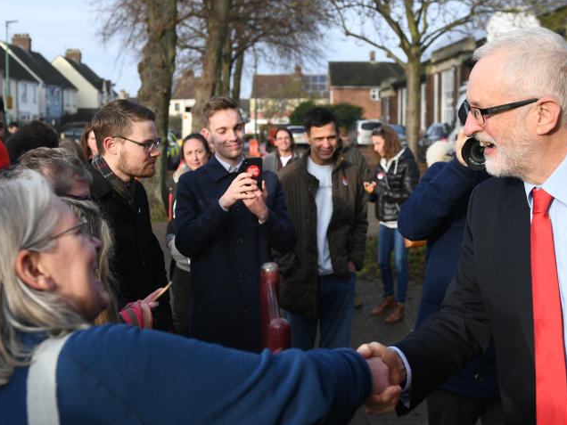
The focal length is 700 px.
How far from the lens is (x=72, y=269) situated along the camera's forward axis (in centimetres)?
166

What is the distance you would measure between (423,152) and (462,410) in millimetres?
24881

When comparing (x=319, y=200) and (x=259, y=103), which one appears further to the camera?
(x=259, y=103)

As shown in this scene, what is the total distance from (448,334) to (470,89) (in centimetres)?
93

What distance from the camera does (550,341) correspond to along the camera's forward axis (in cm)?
217

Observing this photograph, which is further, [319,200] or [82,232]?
[319,200]

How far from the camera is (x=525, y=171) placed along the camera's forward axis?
2.38 meters

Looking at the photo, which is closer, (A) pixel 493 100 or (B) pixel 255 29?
(A) pixel 493 100

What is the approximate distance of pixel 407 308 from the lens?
28.6ft

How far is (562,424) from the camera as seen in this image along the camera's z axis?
2145mm

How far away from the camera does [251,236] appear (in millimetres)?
4295

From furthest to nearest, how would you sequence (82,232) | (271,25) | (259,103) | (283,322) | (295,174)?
(259,103)
(271,25)
(295,174)
(283,322)
(82,232)

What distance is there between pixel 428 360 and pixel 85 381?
1.51 meters

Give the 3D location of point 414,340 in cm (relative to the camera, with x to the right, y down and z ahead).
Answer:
(50, 49, 262)

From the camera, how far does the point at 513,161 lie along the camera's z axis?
7.86 feet

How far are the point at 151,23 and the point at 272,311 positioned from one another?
1361 centimetres

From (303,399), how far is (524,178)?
1.33 meters

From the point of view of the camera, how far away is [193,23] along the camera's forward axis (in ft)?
99.8

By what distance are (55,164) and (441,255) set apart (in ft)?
6.30

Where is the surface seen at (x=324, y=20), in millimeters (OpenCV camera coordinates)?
(1206, -5668, 20596)

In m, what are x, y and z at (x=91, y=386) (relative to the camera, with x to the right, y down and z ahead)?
(-0.37, 0.34, 1.38)

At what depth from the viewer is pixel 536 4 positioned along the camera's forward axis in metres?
16.8

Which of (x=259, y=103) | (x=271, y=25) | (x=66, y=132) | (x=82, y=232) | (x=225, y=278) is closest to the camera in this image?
(x=82, y=232)
